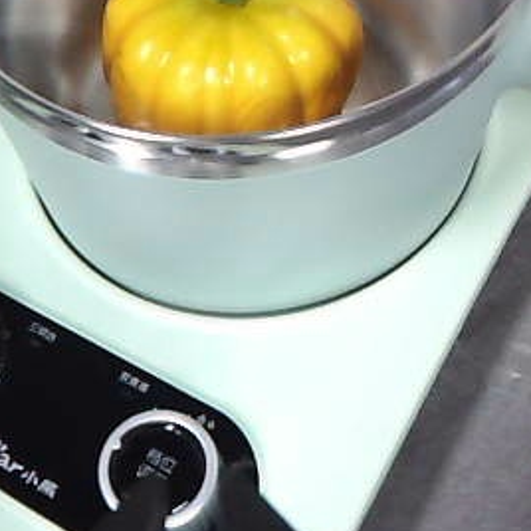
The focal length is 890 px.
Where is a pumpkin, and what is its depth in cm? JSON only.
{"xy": [234, 20], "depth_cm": 25.7}
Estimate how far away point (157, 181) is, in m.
0.208
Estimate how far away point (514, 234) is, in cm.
33.7
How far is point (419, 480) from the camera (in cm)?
30.0
